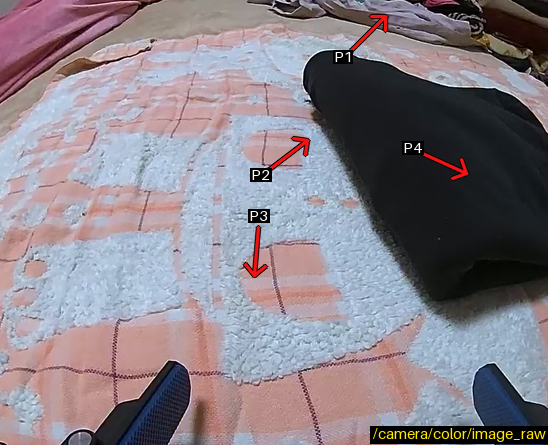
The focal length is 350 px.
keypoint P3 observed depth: 17.5 cm
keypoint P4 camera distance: 16.0 cm
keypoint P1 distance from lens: 75.3 cm
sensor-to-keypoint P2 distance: 27.8 cm
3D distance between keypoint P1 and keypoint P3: 84.6 cm
